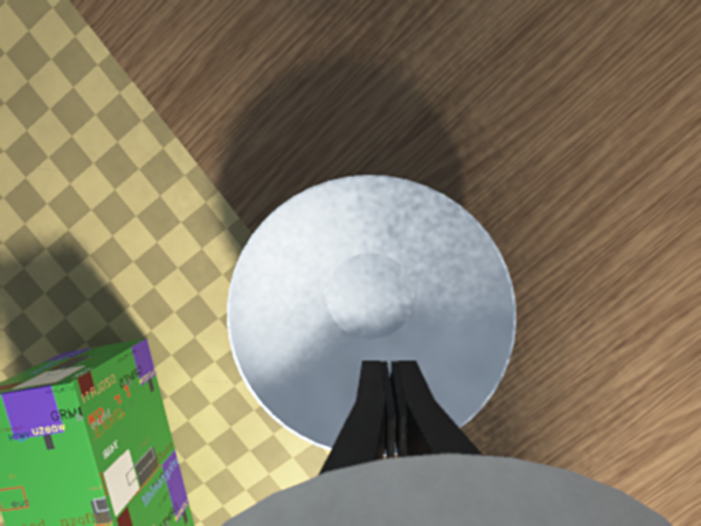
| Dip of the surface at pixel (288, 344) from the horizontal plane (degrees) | 51 |
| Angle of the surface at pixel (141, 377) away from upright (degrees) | 0 |
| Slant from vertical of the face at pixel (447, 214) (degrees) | 23 |
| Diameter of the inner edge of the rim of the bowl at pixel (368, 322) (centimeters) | 14.3 |
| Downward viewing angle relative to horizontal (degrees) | 81 |
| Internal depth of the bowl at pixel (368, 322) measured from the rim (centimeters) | 6.1 |
